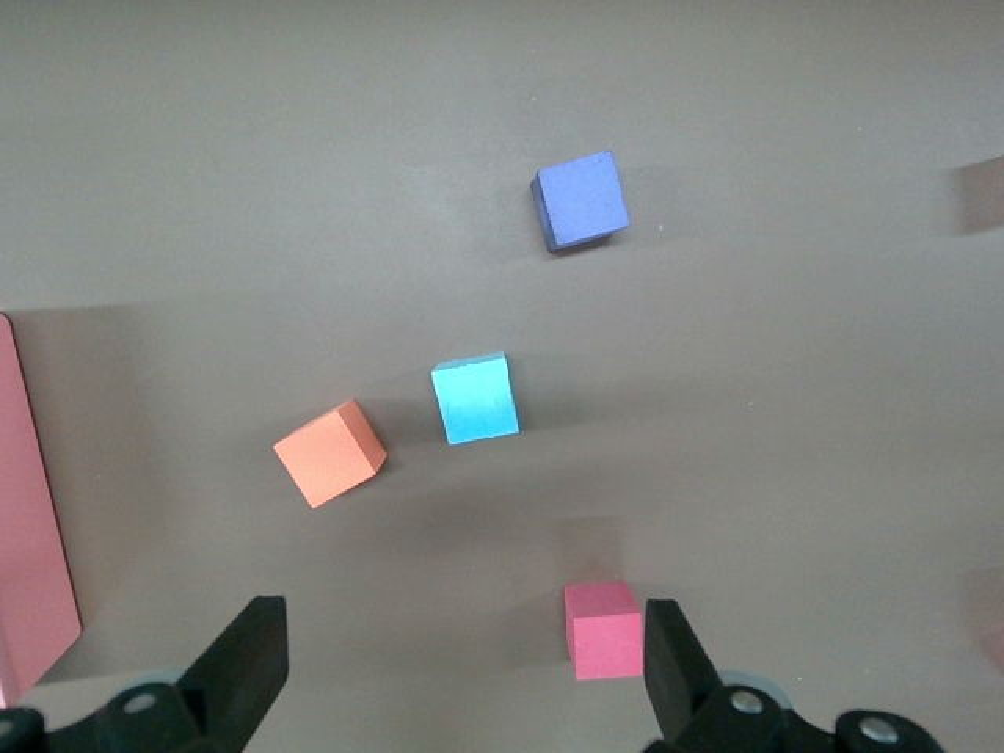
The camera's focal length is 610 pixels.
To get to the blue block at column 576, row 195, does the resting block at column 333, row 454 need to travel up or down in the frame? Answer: up
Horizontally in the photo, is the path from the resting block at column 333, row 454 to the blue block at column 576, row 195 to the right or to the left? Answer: right
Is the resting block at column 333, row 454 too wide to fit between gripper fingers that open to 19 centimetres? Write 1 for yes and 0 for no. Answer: 0
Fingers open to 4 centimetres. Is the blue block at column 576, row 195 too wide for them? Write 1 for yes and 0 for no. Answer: 1
